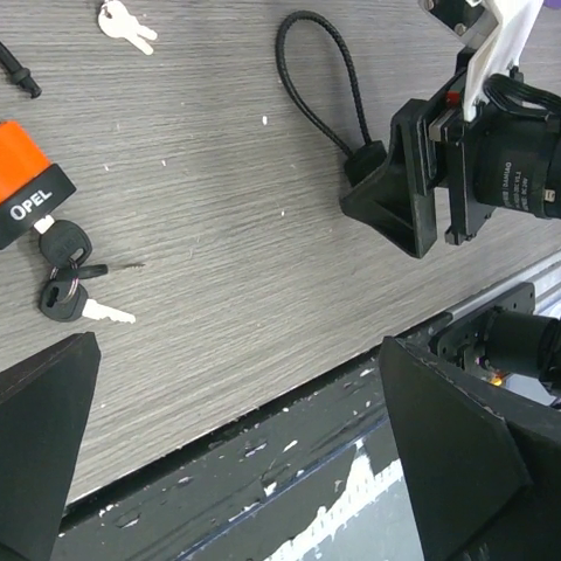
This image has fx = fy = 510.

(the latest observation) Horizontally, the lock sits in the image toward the left.
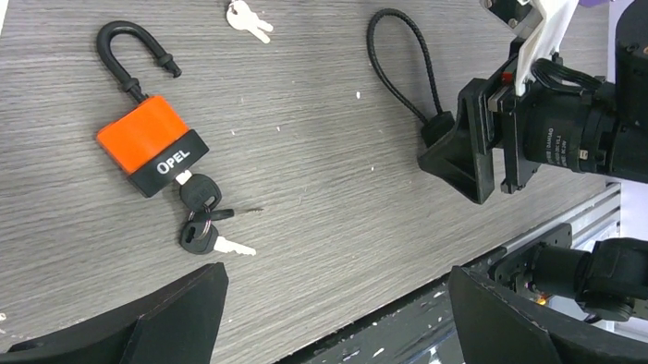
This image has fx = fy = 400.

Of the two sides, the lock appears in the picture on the left.
